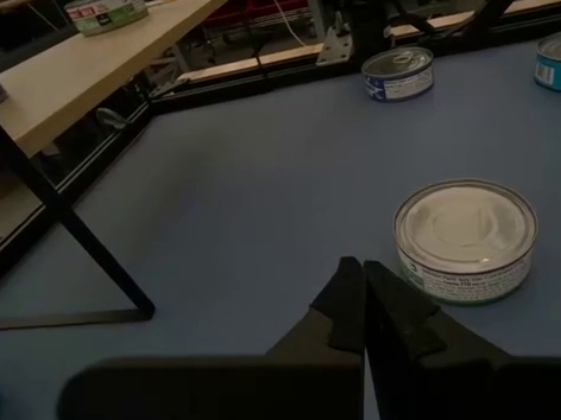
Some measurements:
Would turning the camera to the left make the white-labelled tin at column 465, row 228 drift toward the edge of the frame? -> yes
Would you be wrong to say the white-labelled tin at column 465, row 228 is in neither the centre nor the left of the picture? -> no
